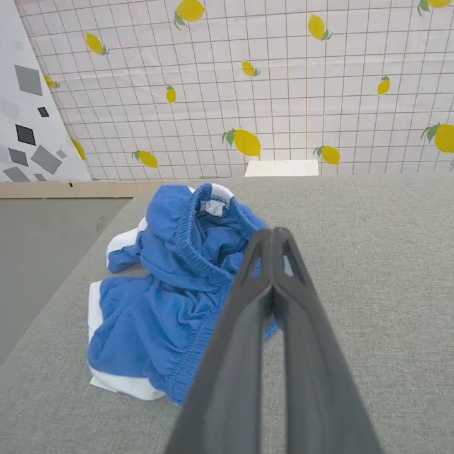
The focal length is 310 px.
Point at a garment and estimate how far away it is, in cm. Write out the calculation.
Location: (153, 313)
Edge pixels: (114, 390), (210, 184)
Apparent size = √((210 - 114)² + (390 - 184)²) = 227 px
Actual size ≈ 17.3 cm
Depth = focal length × actual size / apparent size = 310 × 17.3 / 227 = 23.6 cm
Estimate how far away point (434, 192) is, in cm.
38.2
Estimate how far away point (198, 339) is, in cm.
21.0
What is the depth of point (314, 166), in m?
0.907
